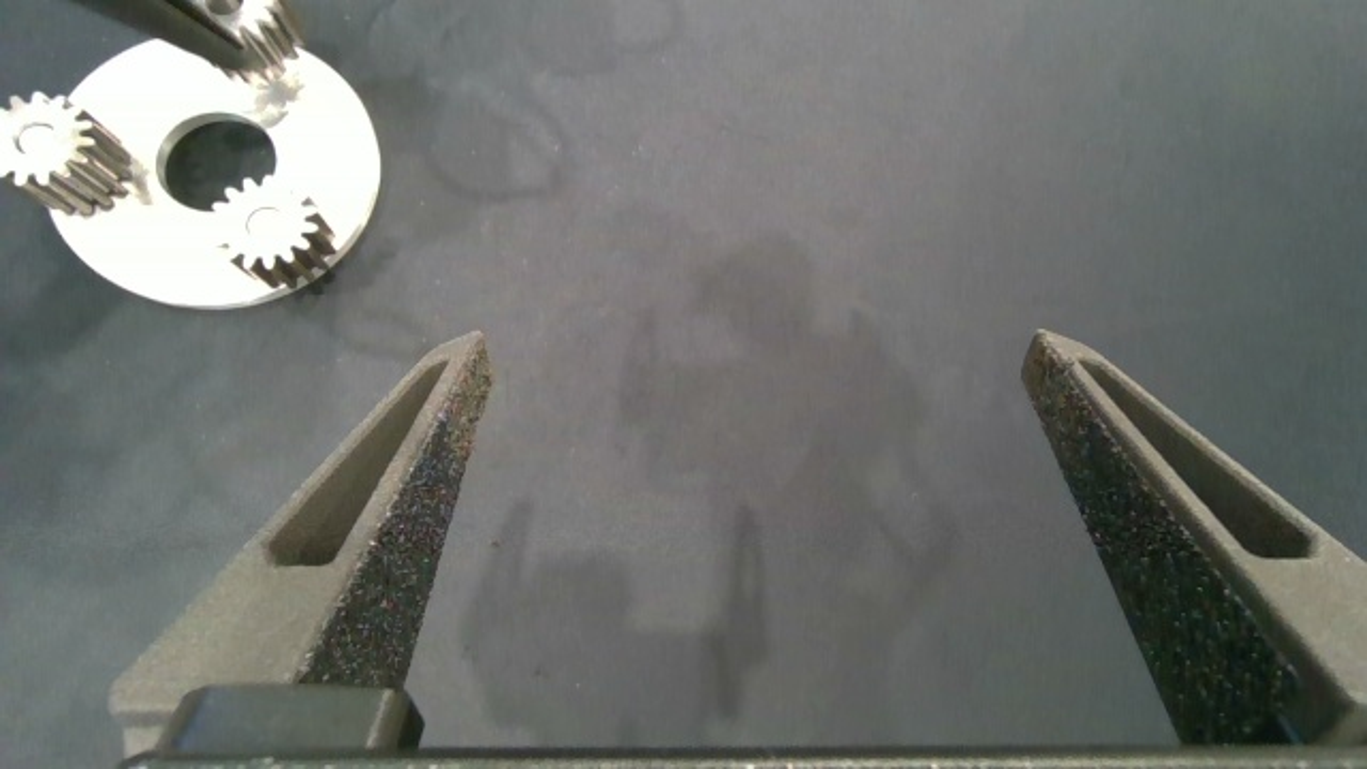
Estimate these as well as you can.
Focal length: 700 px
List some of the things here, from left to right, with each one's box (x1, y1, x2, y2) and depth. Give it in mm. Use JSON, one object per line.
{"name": "silver metal gear", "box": [0, 92, 132, 216], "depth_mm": 282}
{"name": "round metal plate", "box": [53, 41, 380, 310], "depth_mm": 303}
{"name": "silver metal gear", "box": [214, 177, 337, 288], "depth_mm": 306}

